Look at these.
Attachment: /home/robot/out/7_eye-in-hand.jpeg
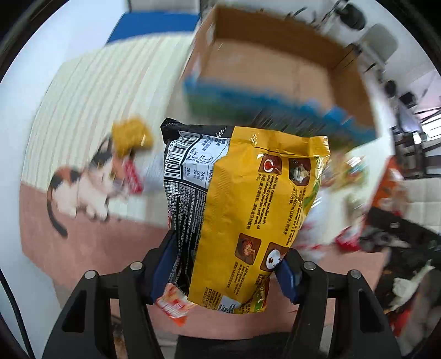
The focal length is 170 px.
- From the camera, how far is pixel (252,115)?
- about 239 mm
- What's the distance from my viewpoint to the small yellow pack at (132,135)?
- about 255 mm
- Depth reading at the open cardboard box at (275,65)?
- about 296 mm
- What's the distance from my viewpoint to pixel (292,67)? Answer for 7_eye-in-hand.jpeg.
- about 298 mm
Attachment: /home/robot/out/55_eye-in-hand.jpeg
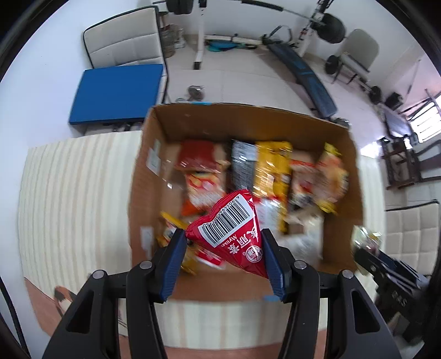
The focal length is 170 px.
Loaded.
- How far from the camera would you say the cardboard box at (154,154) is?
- about 229 mm
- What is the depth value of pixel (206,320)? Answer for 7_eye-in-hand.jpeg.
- about 229 mm
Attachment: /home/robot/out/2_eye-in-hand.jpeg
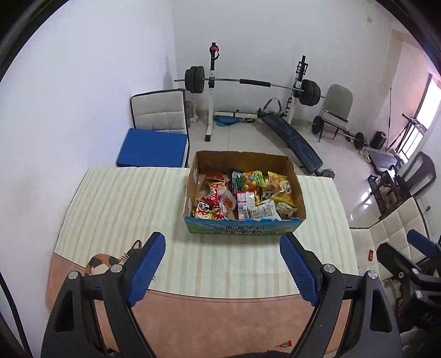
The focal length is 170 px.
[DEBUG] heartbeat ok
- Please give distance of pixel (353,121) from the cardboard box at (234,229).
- about 2562 mm
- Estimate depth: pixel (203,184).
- about 576 mm
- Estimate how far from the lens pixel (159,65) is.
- about 1152 mm
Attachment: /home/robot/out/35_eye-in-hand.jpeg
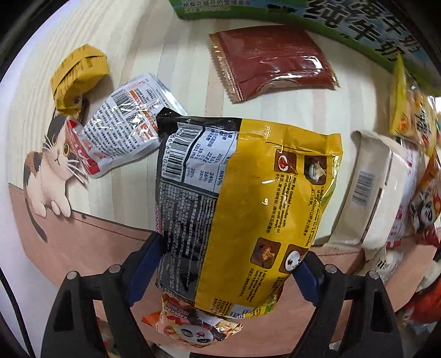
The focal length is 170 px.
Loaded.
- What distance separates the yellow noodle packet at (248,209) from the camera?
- about 89 mm
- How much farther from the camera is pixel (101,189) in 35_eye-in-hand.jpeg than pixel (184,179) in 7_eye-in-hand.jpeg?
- 49 mm
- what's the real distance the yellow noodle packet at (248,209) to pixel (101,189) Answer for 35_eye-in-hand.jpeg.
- about 163 mm
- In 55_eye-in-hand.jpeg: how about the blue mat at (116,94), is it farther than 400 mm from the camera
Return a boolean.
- true
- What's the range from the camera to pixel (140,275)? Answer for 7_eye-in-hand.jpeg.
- about 69 mm
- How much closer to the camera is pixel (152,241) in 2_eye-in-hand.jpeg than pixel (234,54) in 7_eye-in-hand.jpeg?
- 203 mm
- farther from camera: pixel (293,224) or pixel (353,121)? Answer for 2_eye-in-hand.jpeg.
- pixel (353,121)
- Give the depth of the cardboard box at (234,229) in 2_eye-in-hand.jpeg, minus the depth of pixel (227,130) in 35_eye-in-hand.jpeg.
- 323 mm
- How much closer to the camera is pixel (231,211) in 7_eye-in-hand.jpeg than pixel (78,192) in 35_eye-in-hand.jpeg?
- 65 mm
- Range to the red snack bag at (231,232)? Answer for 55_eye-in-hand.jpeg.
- about 100 mm
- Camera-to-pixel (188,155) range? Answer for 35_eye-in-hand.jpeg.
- about 104 mm
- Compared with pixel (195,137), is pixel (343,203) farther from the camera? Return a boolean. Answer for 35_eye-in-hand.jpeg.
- true
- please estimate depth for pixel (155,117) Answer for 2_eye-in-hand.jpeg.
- about 988 mm
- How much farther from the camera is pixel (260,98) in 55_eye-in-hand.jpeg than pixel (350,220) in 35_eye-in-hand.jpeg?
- 1020 mm
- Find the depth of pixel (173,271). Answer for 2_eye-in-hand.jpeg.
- about 411 mm
